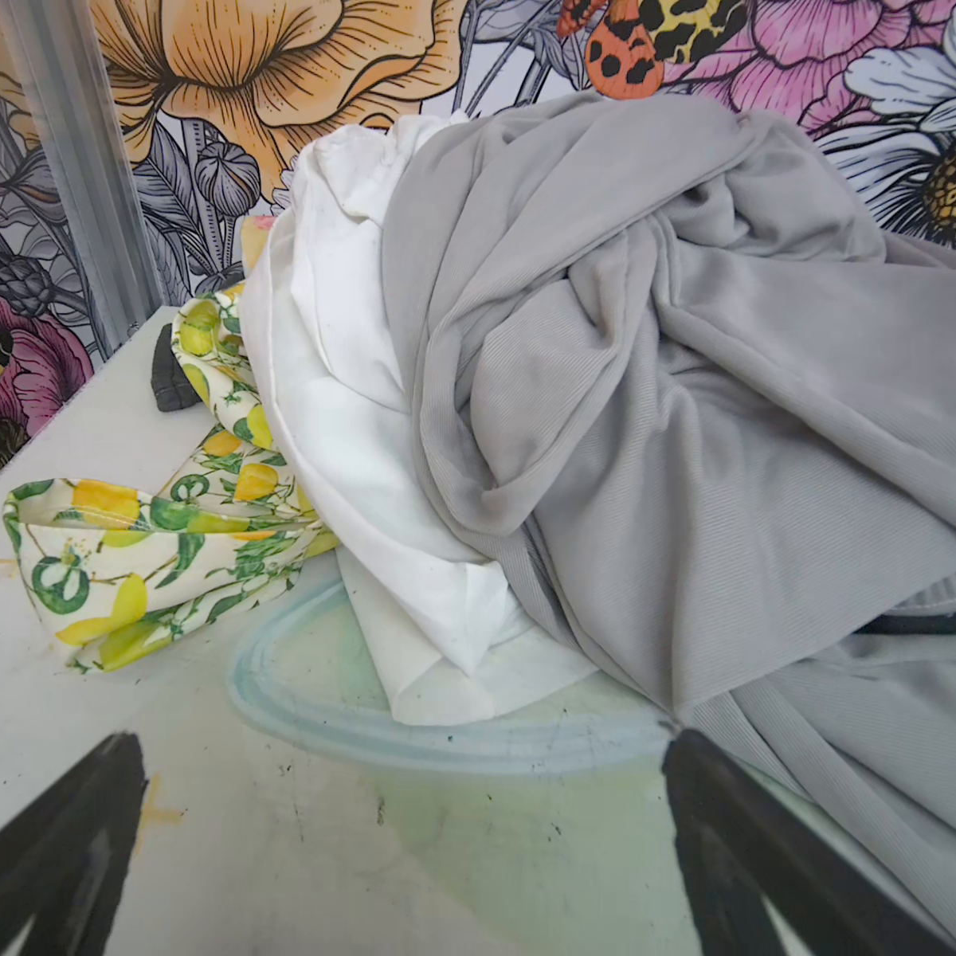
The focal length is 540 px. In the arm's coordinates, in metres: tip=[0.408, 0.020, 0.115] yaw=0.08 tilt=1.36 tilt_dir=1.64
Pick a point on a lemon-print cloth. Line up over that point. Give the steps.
Lemon-print cloth: at (135, 566)
Where the gripper would land: (393, 937)
Gap right in the picture ≈ -0.083 m
Gap up in the picture ≈ 0.074 m
Picture right, in the arm's axes = (cos(yaw), sin(yaw)) = (cos(0.08), sin(0.08)) = (0.997, 0.080)
Picture up, in the arm's axes = (-sin(yaw), cos(yaw)) = (-0.080, 0.997)
Move = gap right × picture right + gap up × picture up = -0.083 × (0.997, 0.080) + 0.074 × (-0.080, 0.997) = (-0.089, 0.067) m
Target = tip + move = (0.408, 0.020) + (-0.089, 0.067) = (0.319, 0.087) m
Distance to move = √((-0.089)² + 0.067²) = 0.111 m
Lined up to begin with (within 0.02 m)? 0.111 ≥ 0.02, so no
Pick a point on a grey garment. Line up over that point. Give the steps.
Grey garment: at (863, 722)
Where the gripper would land: (393, 937)
Gap right in the picture ≈ 0.157 m
Gap up in the picture ≈ 0.045 m
Picture right, in the arm's axes = (cos(yaw), sin(yaw)) = (cos(0.08), sin(0.08)) = (0.997, 0.080)
Picture up, in the arm's axes = (-sin(yaw), cos(yaw)) = (-0.080, 0.997)
Move = gap right × picture right + gap up × picture up = 0.157 × (0.997, 0.080) + 0.045 × (-0.080, 0.997) = (0.153, 0.057) m
Target = tip + move = (0.408, 0.020) + (0.153, 0.057) = (0.561, 0.077) m
Distance to move = √(0.153² + 0.057²) = 0.163 m
Lined up to begin with (within 0.02 m)? 0.163 ≥ 0.02, so no
